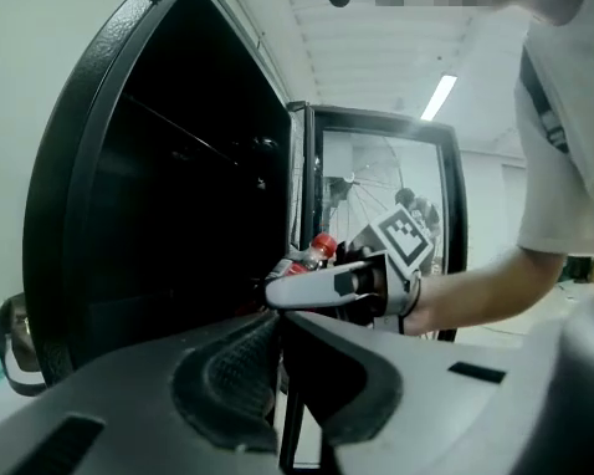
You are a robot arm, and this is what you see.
1. how far between pixel (420, 305) and pixel (364, 167)
Give it in cm.
32.6 centimetres
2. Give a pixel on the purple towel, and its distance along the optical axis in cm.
not found
3. Tell me the distance from the viewpoint to pixel (342, 98). Give it in cm.
255.5 centimetres
4. Locate the cap with one point.
(323, 246)
